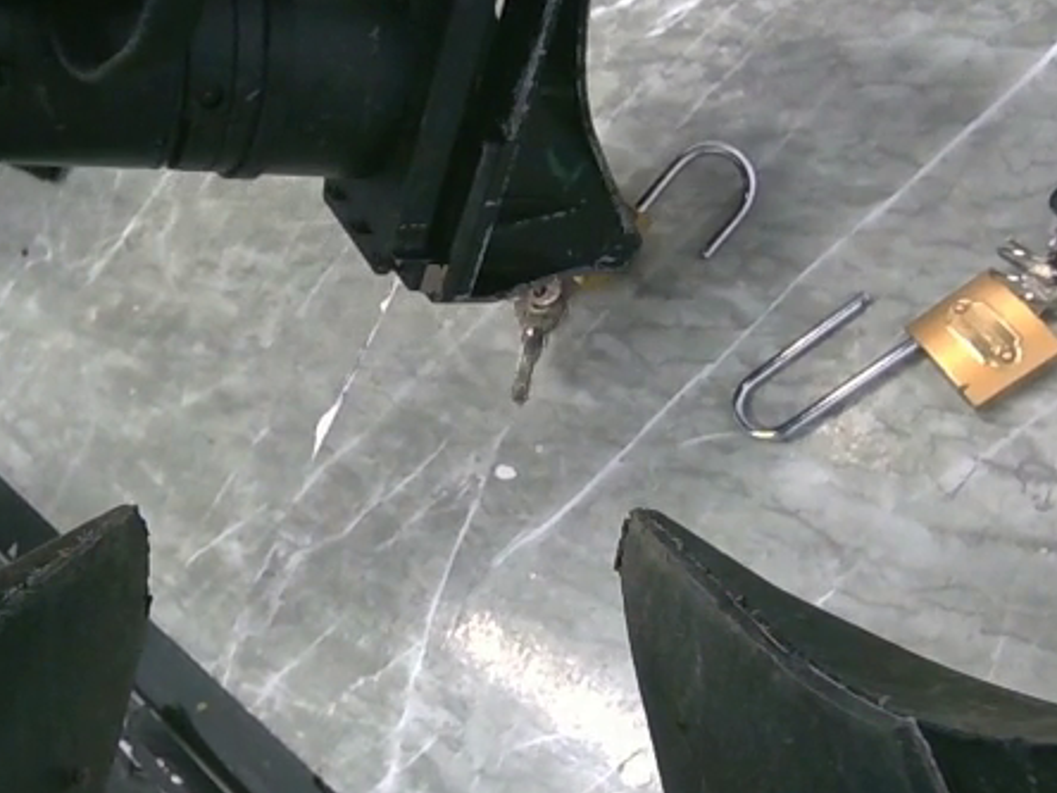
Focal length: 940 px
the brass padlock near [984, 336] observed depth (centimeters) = 25
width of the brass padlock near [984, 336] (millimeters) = 27
